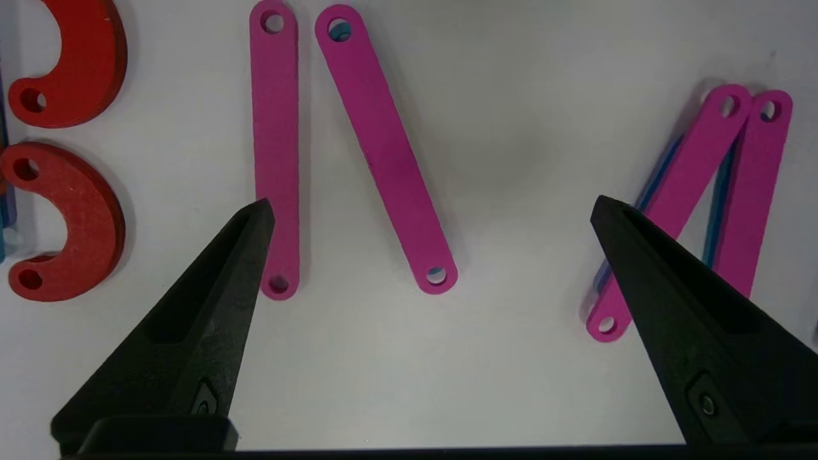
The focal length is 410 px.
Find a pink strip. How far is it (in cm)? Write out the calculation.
Position in the image: (350, 56)
Opposite edges: (365, 158), (408, 140)
Size in pixels = √((408 − 365)² + (158 − 140)²) = 47 px
True size ≈ 2.0 cm
Distance = focal length × true size / size in pixels = 410 × 2.0 / 47 = 17.4 cm
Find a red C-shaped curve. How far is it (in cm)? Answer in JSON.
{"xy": [49, 278], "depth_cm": 18.4}
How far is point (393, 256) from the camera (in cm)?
19.8
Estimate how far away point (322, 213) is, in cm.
19.1
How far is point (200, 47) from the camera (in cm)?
17.1
